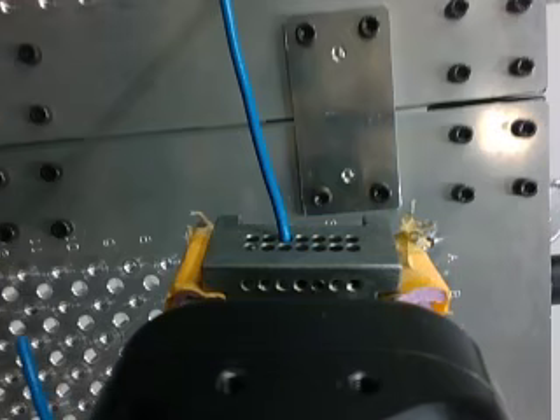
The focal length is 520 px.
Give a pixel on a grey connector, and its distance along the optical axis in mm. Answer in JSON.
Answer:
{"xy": [298, 258], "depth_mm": 116}

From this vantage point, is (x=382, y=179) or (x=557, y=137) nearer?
(x=382, y=179)

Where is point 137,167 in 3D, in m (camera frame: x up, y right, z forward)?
(0.023, -0.075, 0.280)

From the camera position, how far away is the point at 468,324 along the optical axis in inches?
10.97

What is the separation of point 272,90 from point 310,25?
0.036 m

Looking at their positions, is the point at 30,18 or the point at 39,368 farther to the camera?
the point at 39,368

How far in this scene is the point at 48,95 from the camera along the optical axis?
0.911 ft

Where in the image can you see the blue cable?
[249,112]

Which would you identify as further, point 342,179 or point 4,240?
point 4,240

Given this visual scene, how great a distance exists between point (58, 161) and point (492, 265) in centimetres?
23.6

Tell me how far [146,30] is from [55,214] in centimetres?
10.9

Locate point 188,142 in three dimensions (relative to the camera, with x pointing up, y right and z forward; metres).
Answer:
(0.035, -0.048, 0.276)

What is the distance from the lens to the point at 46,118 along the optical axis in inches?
10.90

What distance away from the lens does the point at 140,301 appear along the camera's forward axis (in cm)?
29.3

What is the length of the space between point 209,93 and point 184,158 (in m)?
0.036

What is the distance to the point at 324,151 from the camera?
0.872ft

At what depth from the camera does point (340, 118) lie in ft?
0.860

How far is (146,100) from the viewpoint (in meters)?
0.274

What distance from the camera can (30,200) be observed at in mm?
289
